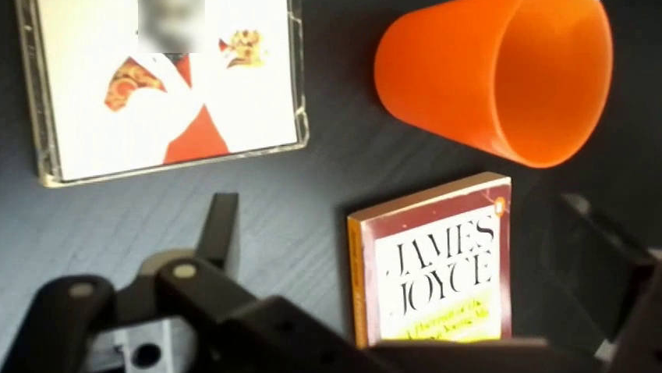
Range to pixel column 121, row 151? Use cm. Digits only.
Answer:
22.3
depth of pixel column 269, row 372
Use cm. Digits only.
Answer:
8.6
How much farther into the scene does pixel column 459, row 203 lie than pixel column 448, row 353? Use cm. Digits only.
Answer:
22.8
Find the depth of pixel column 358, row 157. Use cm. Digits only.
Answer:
29.8
